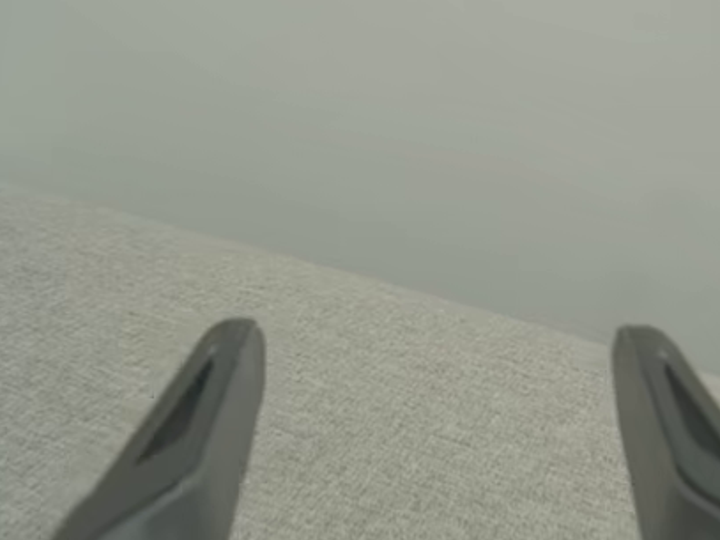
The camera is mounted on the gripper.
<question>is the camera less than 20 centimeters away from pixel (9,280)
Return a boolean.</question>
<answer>False</answer>
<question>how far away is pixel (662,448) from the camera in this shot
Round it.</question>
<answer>9 centimeters.</answer>
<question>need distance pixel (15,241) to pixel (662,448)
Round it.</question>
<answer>31 centimeters.</answer>
